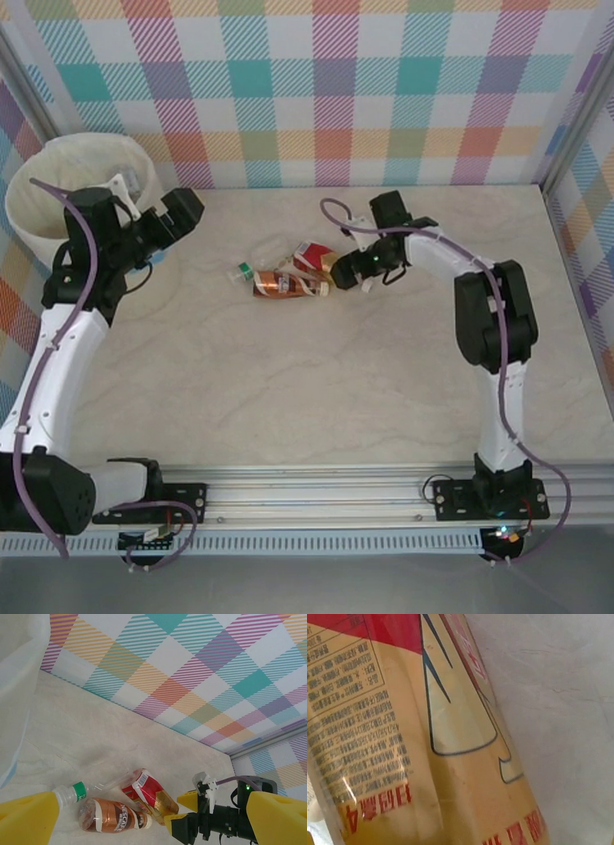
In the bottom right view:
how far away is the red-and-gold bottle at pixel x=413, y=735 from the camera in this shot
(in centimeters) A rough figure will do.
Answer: About 8 centimeters.
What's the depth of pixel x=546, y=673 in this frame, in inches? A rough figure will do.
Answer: About 5 inches.
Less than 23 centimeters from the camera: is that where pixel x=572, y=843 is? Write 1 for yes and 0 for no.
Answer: 1
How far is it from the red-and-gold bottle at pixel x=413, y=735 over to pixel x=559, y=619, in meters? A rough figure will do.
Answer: About 0.09 meters.
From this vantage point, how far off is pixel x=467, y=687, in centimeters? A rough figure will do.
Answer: About 9 centimeters.
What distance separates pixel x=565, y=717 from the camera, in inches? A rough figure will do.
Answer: About 5 inches.
